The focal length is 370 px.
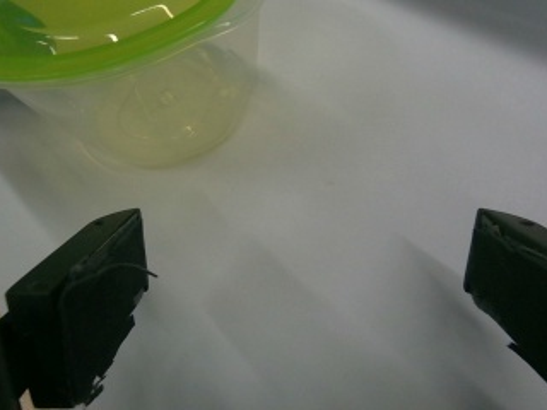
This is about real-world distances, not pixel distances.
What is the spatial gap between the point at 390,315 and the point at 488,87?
9.8 centimetres

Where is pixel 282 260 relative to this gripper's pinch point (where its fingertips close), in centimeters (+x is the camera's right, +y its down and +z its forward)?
(-0.6, 1.2, 1.0)

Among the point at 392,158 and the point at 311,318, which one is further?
the point at 392,158

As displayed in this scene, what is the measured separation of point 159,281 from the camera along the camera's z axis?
0.126 m

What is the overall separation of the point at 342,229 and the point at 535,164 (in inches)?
2.77

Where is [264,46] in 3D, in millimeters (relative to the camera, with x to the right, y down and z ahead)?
(-4, -73, 171)

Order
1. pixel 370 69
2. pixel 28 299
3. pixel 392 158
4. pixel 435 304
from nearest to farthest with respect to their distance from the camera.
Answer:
pixel 28 299 → pixel 435 304 → pixel 392 158 → pixel 370 69

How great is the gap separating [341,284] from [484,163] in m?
0.067

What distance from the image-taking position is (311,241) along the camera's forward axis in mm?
124

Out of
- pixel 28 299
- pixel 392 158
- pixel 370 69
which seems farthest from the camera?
pixel 370 69

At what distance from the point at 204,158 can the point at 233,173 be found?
0.015 meters

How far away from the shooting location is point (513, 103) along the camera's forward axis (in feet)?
0.456

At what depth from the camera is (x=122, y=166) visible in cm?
15.0

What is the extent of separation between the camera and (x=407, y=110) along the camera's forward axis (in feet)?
0.472

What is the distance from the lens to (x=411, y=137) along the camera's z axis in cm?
13.8

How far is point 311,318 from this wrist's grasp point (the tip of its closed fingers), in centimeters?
2.8

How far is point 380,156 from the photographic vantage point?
13.6 cm

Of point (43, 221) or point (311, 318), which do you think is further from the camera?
point (43, 221)

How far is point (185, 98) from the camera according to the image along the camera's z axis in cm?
16.2

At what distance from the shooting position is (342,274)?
0.388 ft

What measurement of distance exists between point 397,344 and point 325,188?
0.182 feet

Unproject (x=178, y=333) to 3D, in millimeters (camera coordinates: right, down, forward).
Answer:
(-30, 41, 117)

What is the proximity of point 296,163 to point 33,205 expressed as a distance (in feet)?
0.345

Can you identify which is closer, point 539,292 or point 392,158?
point 539,292

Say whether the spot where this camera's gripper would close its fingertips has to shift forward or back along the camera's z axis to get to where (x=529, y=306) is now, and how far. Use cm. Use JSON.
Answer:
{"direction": "back", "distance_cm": 4.1}

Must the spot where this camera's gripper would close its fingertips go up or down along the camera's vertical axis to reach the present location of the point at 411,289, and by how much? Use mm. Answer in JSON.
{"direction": "down", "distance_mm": 19}

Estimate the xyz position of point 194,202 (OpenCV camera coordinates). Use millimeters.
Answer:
(-29, -1, 138)
